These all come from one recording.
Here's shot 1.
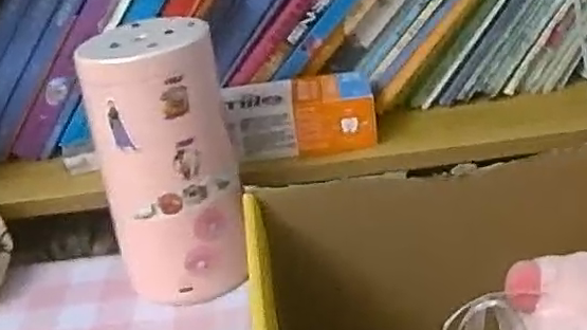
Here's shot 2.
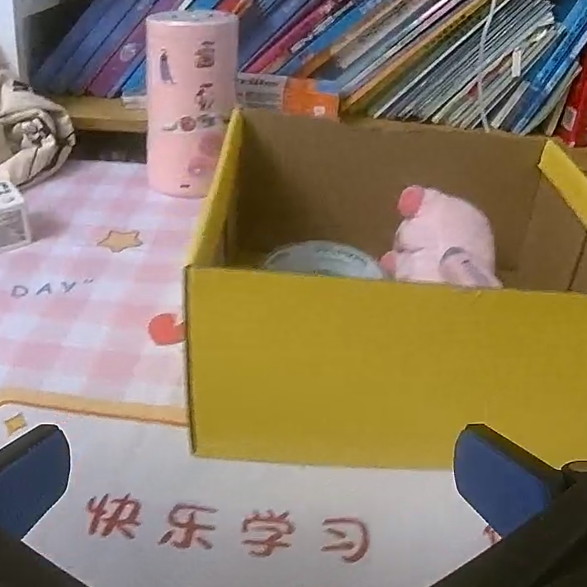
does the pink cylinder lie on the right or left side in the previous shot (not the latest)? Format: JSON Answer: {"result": "left"}
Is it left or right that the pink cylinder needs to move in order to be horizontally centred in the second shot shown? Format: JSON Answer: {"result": "right"}
